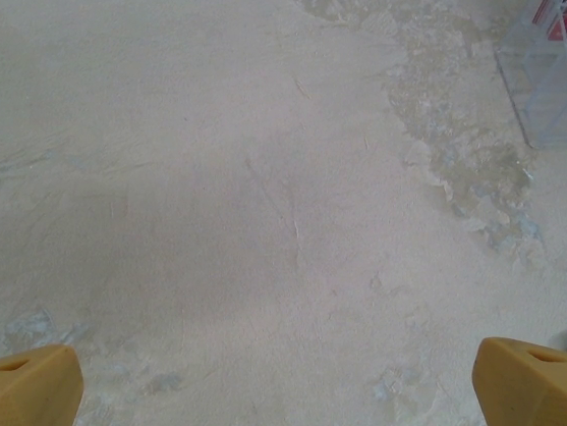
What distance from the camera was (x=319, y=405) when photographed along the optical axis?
0.221 metres

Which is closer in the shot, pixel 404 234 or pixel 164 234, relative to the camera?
pixel 164 234

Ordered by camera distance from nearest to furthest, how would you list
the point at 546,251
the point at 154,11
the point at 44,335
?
the point at 44,335 < the point at 546,251 < the point at 154,11

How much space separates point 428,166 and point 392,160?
0.088ft

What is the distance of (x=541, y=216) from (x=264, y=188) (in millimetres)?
201

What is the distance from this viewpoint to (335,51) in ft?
1.036

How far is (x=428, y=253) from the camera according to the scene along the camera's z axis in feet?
0.870

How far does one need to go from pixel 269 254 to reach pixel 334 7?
0.221 metres

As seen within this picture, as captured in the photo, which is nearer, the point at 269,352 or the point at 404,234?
the point at 269,352

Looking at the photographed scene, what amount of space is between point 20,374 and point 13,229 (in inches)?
7.47

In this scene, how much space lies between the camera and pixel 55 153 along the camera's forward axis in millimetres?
249

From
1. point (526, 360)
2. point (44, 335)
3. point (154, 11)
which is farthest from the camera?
point (154, 11)

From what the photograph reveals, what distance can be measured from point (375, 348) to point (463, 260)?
0.087m

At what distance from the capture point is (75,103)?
0.865 ft

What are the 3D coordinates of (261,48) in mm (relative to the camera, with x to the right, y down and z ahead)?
(-17, -127, 305)

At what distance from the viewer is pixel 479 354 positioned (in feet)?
0.306

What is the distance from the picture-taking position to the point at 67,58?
10.84 inches

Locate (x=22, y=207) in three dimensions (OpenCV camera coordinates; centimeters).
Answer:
(-15.8, -0.3, 23.4)

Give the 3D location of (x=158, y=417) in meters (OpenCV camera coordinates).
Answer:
(-0.066, 0.108, 0.206)

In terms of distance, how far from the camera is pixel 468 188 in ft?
0.948

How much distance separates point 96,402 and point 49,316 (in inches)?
2.11

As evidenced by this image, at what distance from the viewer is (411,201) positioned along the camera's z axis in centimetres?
27.8

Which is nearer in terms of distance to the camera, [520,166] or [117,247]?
[117,247]
